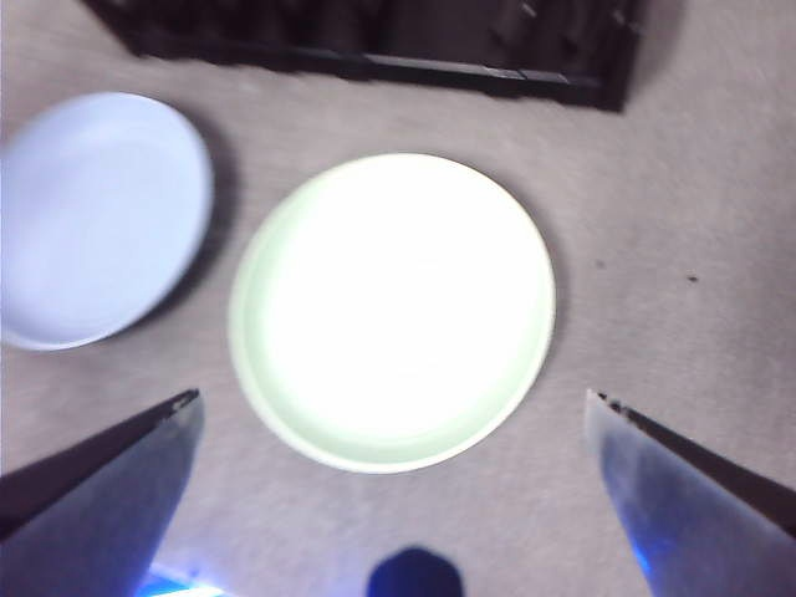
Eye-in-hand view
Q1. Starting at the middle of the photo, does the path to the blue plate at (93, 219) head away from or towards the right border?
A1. Away from

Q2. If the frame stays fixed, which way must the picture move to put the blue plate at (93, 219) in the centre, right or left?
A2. Right

